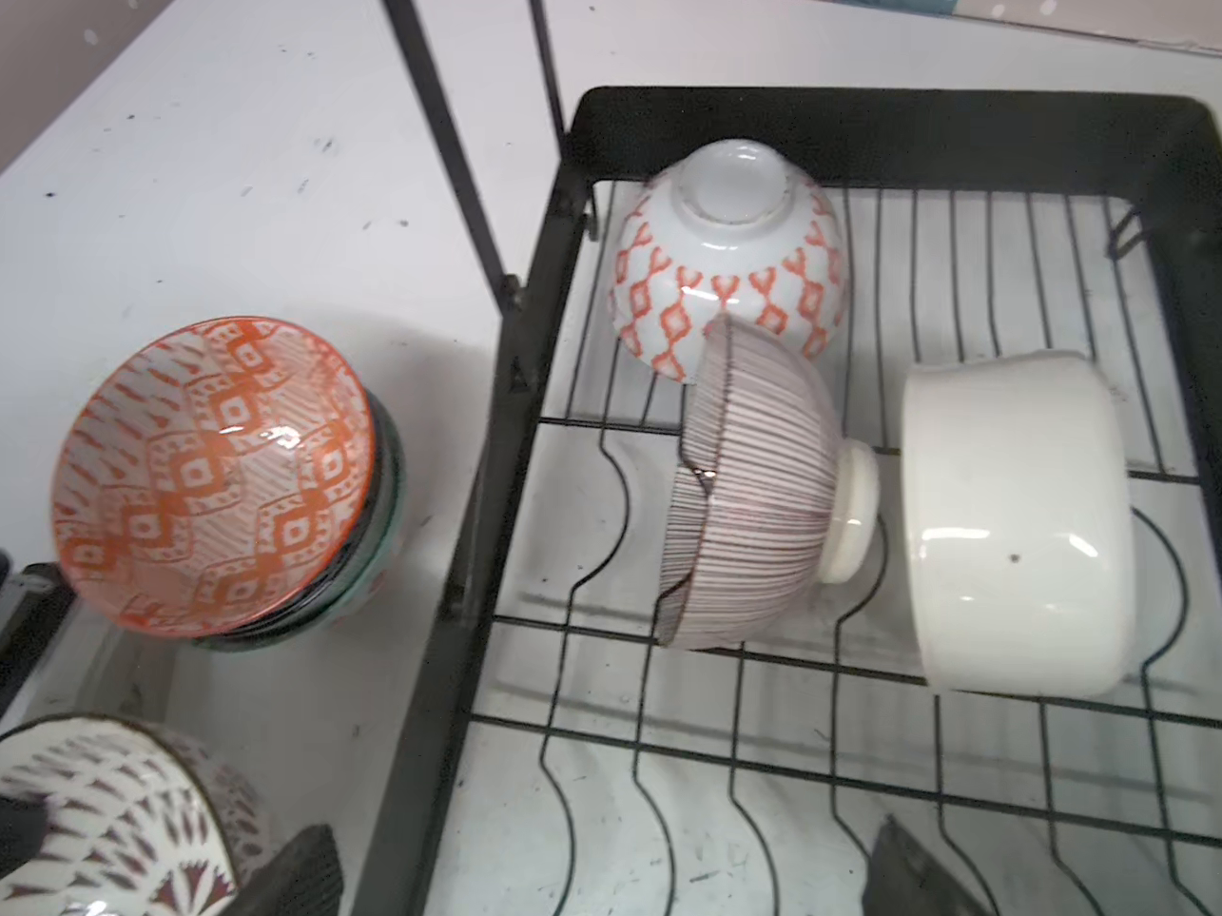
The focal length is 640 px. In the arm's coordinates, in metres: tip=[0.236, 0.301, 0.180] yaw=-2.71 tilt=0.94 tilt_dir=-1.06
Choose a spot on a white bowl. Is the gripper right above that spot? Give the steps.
White bowl: pixel (1015, 455)
Spot straight below the gripper: (642, 843)
Error right in the picture: about 0.113 m
Error up in the picture: about 0.091 m
Picture right, in the arm's axes = (cos(yaw), sin(yaw)) = (cos(-2.71), sin(-2.71)) = (-0.908, -0.418)
Picture up, in the arm's axes = (-sin(yaw), cos(yaw)) = (0.418, -0.908)
Move = error right * picture right + error up * picture up = 0.113 * (-0.908, -0.418) + 0.091 * (0.418, -0.908) = (-0.065, -0.130) m
Target = tip + move = (0.236, 0.301) + (-0.065, -0.130) = (0.171, 0.171) m
Distance to move = sqrt((-0.065)^2 + (-0.130)^2) = 0.145 m
Lined up (within 0.02 m)? 0.145 >= 0.02, so no
